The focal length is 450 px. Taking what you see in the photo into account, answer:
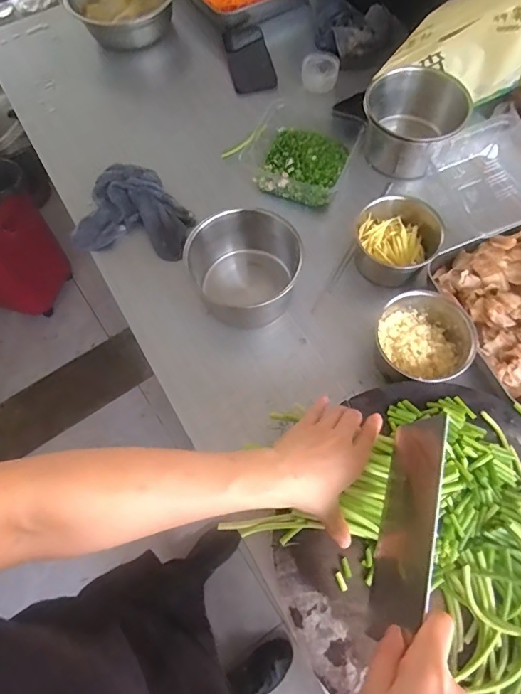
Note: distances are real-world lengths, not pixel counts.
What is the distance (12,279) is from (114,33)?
0.77 metres

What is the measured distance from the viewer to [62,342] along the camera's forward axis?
150.0 centimetres

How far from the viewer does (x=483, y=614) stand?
41.5 cm

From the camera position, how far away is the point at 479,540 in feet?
1.43

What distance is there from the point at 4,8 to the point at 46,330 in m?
1.07

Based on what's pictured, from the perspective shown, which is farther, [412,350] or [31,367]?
[31,367]

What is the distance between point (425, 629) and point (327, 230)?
0.55m

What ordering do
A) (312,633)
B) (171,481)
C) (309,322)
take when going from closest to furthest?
(171,481)
(312,633)
(309,322)

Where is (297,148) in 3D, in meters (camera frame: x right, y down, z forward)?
(0.059, -0.317, 0.721)

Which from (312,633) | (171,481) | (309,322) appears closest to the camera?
(171,481)

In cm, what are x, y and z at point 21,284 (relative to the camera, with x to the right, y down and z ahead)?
(-72.5, -19.1, 136.8)

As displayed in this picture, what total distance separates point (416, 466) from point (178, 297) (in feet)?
1.31

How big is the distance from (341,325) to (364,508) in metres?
0.27

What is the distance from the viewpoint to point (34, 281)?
138.7 cm

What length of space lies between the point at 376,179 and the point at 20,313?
1.26 metres

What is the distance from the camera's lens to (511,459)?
1.585 feet

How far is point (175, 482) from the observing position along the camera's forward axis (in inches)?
13.03

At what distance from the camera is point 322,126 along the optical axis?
776mm

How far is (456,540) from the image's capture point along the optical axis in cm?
43.3

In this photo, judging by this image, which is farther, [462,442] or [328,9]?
[328,9]

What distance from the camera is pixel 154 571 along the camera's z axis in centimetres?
56.6

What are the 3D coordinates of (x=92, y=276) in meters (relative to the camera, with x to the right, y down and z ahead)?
(-0.554, -0.232, 1.488)
